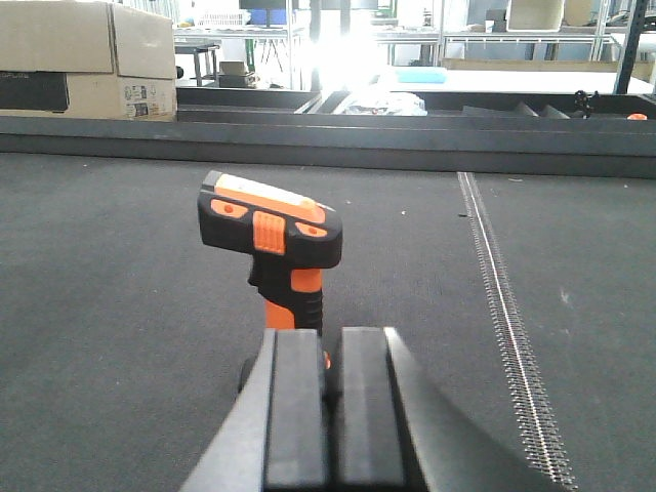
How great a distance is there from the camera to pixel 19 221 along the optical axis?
753 mm

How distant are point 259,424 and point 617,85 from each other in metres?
2.16

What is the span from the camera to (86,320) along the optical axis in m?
0.52

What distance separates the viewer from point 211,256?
64.7cm

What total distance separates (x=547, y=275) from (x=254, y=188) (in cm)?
40.0

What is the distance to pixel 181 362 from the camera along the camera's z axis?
0.46 m

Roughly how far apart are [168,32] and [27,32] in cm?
30.4

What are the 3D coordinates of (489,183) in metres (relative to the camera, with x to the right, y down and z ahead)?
(0.280, -0.081, 0.885)

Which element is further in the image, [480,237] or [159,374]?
[480,237]

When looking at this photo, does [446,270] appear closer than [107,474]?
No

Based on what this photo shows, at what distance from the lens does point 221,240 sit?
0.34 m

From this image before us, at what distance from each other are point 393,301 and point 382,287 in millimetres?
30

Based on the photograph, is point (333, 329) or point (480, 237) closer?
point (333, 329)

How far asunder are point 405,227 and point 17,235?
54.2cm

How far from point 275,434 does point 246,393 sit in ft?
0.04

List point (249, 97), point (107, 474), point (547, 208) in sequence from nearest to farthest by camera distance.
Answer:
point (107, 474), point (547, 208), point (249, 97)

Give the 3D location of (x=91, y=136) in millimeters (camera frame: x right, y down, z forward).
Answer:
(-475, -189, 1030)

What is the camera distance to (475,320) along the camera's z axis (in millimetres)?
518

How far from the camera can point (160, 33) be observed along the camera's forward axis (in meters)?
1.16

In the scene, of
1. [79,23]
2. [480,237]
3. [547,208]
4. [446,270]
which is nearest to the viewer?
[446,270]

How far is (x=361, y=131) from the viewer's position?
3.107 ft

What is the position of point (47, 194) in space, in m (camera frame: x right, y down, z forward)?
(-0.469, -0.061, 0.859)

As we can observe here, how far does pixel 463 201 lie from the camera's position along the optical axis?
0.82 meters
